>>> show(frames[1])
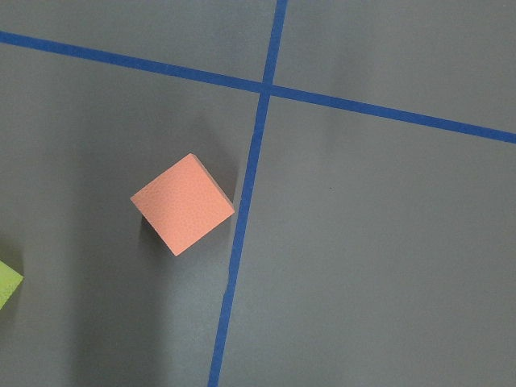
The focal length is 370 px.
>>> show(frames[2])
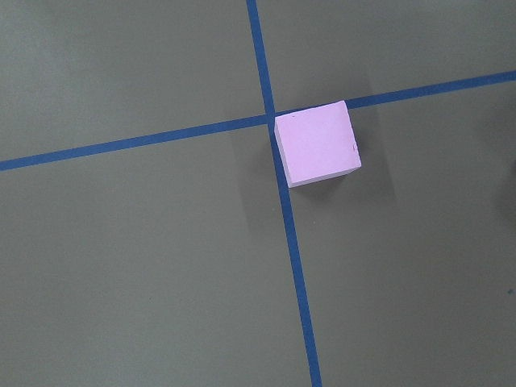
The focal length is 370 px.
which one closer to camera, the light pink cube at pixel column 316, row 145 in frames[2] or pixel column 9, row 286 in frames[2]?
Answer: The light pink cube at pixel column 316, row 145 in frames[2].
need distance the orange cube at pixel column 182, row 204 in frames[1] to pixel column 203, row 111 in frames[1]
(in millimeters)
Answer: 104 millimeters.
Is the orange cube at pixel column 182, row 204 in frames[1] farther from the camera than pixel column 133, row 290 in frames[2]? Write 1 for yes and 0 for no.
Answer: 0
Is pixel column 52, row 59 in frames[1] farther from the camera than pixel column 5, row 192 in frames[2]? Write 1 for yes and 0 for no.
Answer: 0
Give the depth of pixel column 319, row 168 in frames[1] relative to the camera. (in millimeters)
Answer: 369 millimeters.
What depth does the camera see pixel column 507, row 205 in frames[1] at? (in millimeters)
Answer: 388 millimeters.
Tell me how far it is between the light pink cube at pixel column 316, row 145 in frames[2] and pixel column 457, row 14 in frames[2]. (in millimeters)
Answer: 220 millimeters.
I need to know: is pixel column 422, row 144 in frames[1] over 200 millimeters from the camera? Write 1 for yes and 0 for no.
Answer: 1
